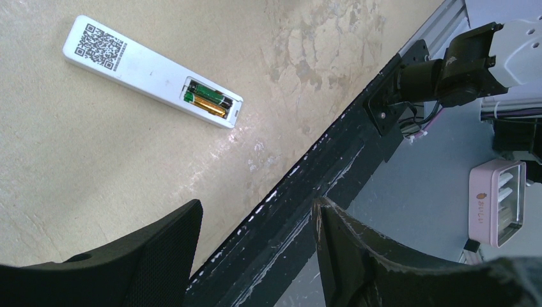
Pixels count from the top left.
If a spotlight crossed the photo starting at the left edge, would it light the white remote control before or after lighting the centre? before
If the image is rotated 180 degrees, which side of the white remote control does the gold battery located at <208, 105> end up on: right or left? left
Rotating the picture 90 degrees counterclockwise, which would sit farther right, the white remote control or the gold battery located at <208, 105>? the gold battery
